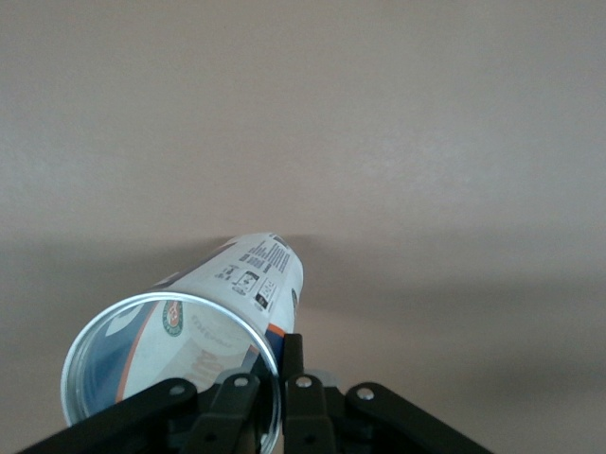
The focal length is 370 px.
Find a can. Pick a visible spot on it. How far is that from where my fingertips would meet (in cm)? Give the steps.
Where the fingertips would meet: pixel (282, 369), depth ~ 16.4 cm
Can: pixel (148, 350), depth ~ 18.3 cm
Forward = object depth - fingertip depth = 18.3 - 16.4 = 1.9 cm
Right of the fingertips ~ -6.9 cm
Down from the fingertips ~ -0.2 cm
Straight-line distance = sqrt(forward**2 + right**2 + down**2) = sqrt(1.9**2 + (-6.9)**2 + (-0.2)**2) = 7.2 cm
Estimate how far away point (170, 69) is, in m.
0.346
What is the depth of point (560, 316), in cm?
42.1
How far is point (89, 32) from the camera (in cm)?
33.4
